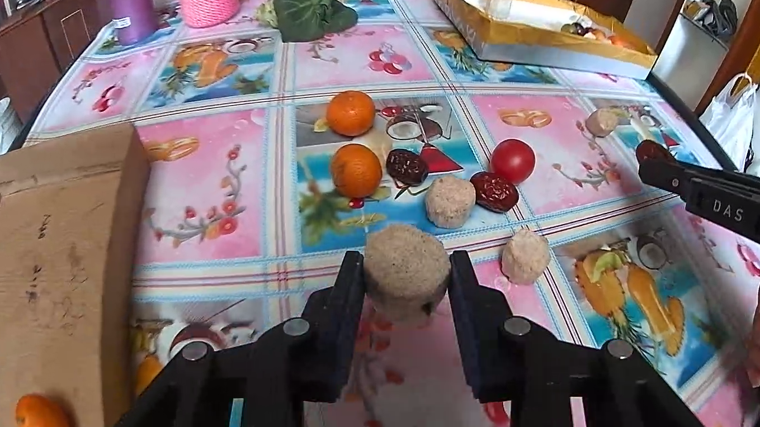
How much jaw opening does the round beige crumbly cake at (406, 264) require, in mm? 28 millimetres
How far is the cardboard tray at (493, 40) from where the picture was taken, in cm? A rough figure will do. 32 centimetres
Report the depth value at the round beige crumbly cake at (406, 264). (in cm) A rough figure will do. 11 centimetres
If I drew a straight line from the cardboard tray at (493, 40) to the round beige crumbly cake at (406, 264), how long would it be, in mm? 281 millimetres
